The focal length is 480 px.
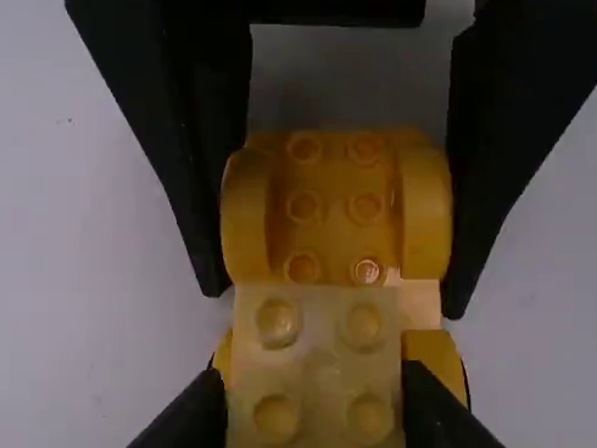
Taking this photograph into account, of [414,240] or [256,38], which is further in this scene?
[256,38]

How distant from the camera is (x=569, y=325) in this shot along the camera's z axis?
13.2cm

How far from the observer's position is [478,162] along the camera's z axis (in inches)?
3.70

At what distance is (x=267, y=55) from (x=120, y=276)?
0.288ft

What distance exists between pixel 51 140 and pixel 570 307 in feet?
0.560

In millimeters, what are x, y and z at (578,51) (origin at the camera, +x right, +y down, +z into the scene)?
(47, -29, 78)

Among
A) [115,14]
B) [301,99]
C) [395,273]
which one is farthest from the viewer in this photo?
[301,99]

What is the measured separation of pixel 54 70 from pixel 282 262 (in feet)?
0.388

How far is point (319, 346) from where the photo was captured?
0.091m

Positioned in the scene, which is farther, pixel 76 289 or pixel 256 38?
pixel 256 38

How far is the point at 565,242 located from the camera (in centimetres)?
13.9

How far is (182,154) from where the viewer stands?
0.103 meters

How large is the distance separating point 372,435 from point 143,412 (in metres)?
0.076

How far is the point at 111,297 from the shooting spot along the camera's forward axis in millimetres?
143

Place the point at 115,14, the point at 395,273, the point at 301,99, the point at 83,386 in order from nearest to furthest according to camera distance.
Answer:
the point at 115,14
the point at 395,273
the point at 83,386
the point at 301,99

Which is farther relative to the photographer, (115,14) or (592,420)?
(592,420)

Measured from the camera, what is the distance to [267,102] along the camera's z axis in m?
0.158

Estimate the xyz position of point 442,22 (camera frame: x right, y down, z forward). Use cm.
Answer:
(5.0, -7.0, 16.3)

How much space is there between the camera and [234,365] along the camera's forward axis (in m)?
0.092

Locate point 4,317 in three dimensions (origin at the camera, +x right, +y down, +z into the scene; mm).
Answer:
(-88, 28, 144)

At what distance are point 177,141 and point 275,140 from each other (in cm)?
2.6

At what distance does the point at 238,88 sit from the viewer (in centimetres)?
13.6

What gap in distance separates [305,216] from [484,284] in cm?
6.2
